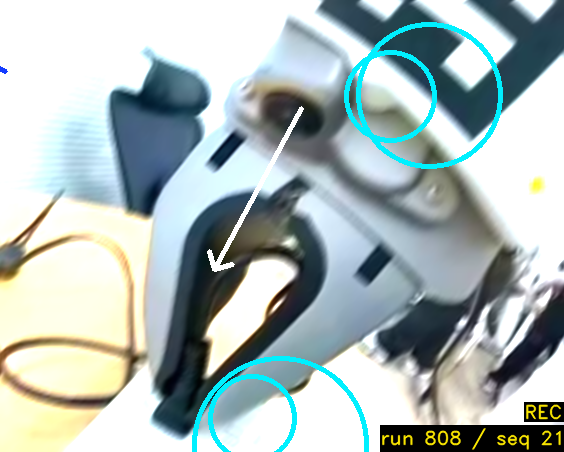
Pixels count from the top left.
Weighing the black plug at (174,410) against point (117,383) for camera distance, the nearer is the black plug at (174,410).
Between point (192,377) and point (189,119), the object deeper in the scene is point (189,119).
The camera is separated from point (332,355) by 102 mm.
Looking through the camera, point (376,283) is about 102 mm away.
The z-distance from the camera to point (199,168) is 119 mm.
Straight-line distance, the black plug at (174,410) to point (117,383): 70 mm.
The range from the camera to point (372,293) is 102 mm.
